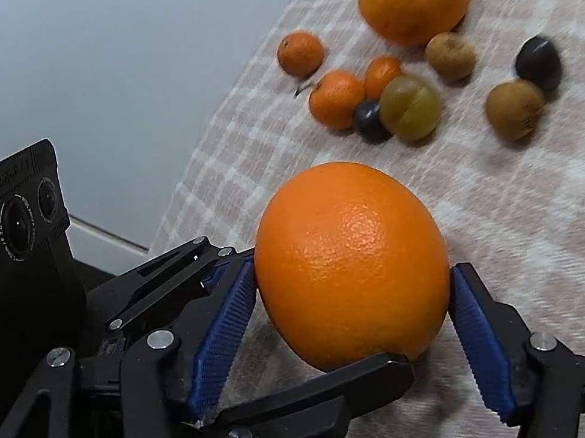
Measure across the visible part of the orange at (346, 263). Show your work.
True size: about 5.9 cm
Opposite edges: (256, 276), (445, 250)
Size in the image = sqrt((445 - 256)^2 + (276 - 250)^2) = 191 px
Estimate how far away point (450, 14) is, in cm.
19.6
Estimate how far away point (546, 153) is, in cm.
14.5
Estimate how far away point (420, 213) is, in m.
0.112
